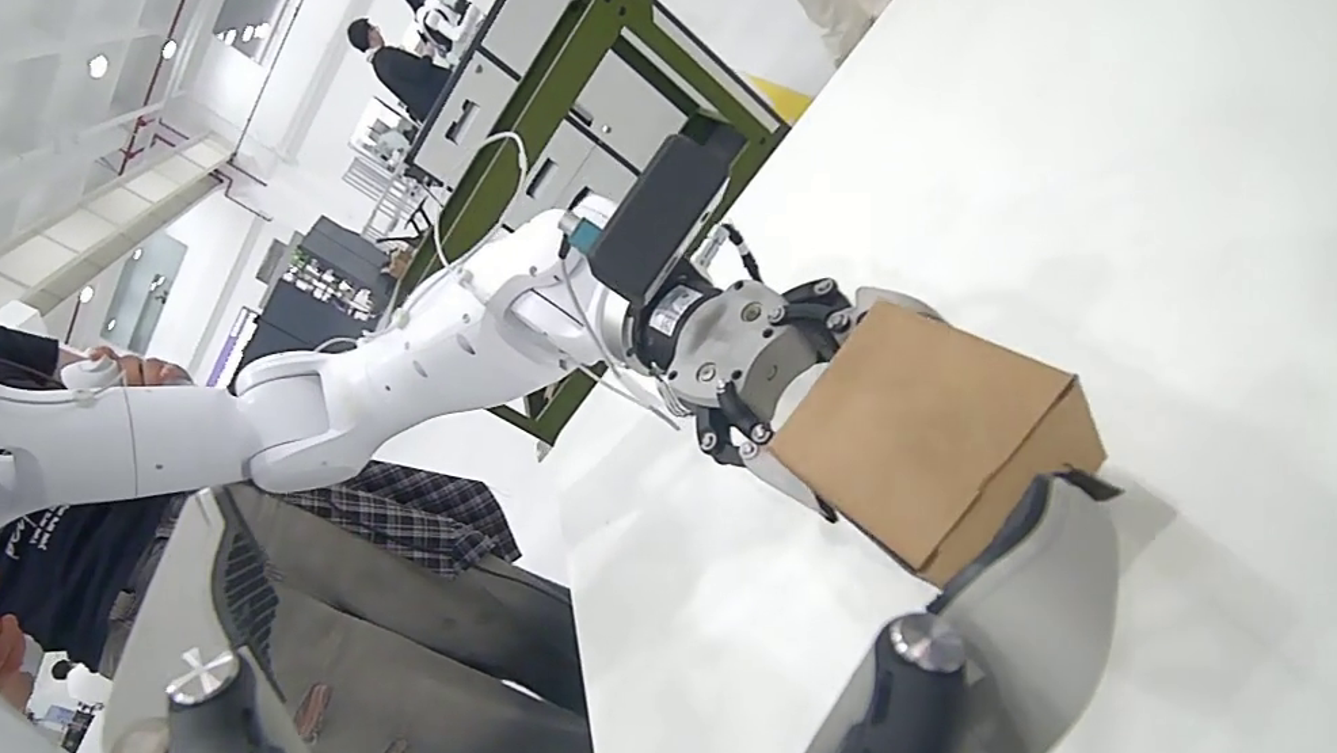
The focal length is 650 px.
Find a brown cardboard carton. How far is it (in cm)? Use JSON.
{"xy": [929, 428], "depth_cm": 23.8}
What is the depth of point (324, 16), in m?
4.90
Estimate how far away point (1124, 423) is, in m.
0.27
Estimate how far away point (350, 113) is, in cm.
498.3
